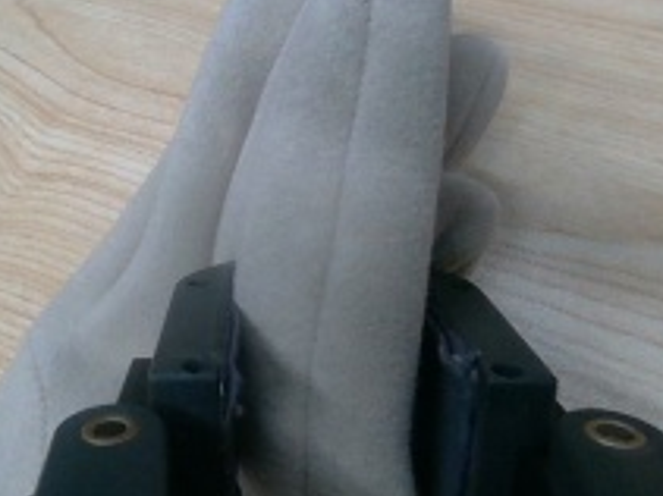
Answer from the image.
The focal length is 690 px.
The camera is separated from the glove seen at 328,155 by 8.7 cm.
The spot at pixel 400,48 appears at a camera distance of 8.5 cm.
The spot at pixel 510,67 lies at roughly 15.4 cm from the camera.
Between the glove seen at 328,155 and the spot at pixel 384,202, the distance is 0.9 cm.
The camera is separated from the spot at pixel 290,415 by 8.5 cm.
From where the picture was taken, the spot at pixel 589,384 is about 11.7 cm away.
